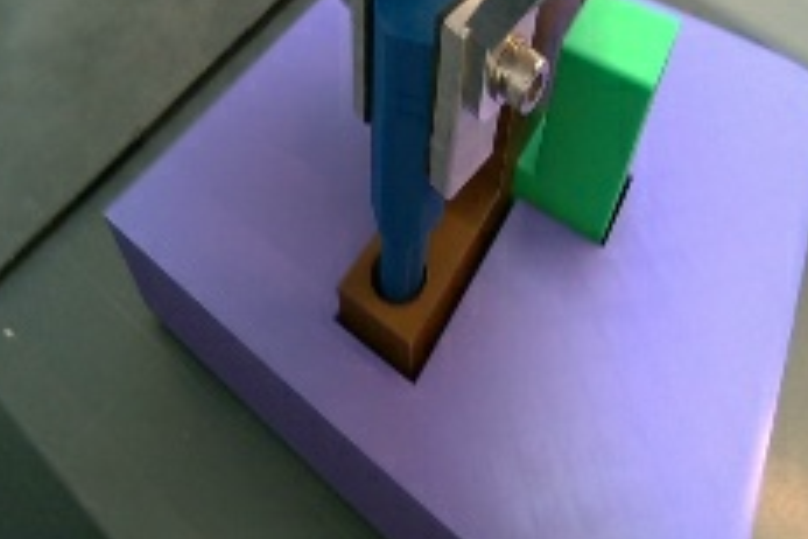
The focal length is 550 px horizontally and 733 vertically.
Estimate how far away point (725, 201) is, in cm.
21.2
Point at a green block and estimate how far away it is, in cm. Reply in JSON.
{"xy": [578, 155], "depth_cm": 18.8}
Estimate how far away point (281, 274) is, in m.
0.199
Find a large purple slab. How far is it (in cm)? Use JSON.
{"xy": [578, 463], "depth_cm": 16.3}
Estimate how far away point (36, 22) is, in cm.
28.2
